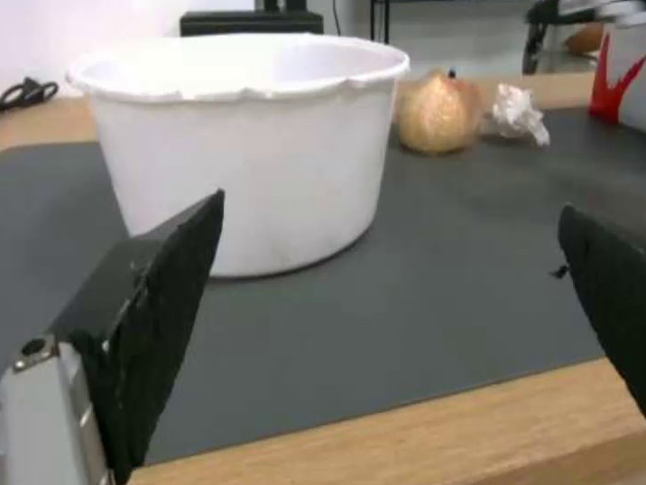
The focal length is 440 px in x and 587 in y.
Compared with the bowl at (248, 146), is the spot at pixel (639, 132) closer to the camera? Nope
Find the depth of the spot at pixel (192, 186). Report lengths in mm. 245
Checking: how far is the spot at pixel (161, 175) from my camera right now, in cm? 24.8
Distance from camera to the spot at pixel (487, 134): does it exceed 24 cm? Yep
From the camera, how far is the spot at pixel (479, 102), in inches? 18.6
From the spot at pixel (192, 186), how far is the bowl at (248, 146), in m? 0.037
